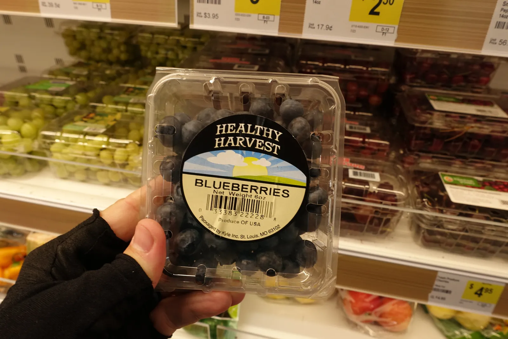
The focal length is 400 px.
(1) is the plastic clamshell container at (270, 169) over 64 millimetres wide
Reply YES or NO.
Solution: YES
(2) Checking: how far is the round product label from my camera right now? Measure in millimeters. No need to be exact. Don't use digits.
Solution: two hundred forty-three millimetres
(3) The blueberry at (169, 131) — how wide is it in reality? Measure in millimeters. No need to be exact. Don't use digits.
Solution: sixteen millimetres
